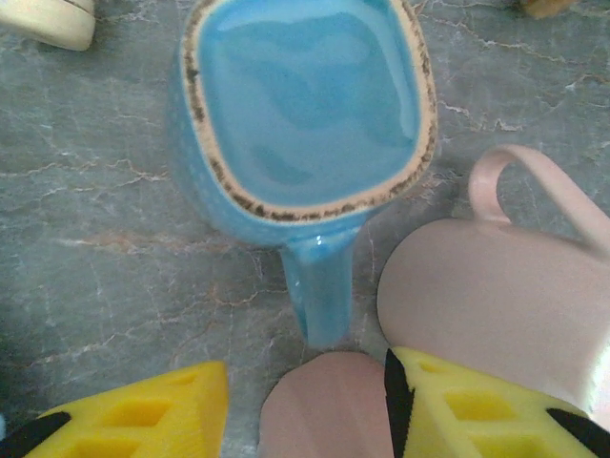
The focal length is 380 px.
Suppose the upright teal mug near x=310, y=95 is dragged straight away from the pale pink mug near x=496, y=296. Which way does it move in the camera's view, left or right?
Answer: Left
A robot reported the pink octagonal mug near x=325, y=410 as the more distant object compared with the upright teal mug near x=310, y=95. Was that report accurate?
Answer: Yes
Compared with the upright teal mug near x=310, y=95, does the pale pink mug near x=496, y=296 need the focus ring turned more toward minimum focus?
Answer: No
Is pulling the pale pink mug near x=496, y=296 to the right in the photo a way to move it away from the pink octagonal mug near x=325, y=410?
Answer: Yes
